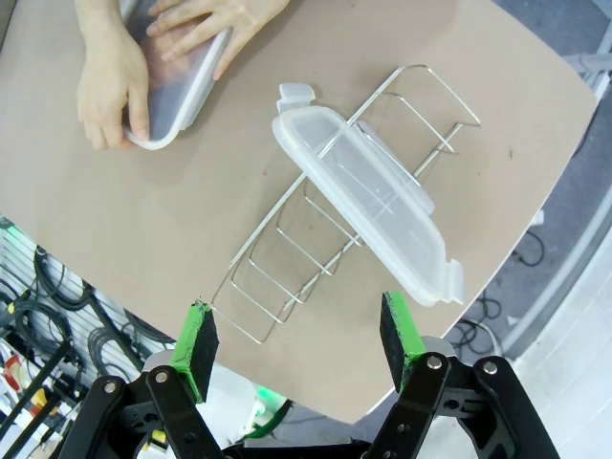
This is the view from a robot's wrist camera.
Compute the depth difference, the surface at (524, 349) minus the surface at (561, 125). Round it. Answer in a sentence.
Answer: Depth difference is 43 inches.
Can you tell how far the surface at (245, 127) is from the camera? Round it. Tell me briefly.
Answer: About 15 inches from the camera.
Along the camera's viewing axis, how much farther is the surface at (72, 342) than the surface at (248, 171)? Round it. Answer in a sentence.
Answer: That's about 17 inches.
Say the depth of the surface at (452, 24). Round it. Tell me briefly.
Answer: 12 inches from the camera.
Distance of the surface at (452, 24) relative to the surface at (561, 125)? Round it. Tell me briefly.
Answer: About 7 inches apart.
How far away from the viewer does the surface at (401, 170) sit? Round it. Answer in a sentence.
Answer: I'd estimate 14 inches.
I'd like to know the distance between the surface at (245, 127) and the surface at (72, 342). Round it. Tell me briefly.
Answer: Just about 35 inches.
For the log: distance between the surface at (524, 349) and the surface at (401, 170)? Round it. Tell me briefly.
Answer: Approximately 61 inches.
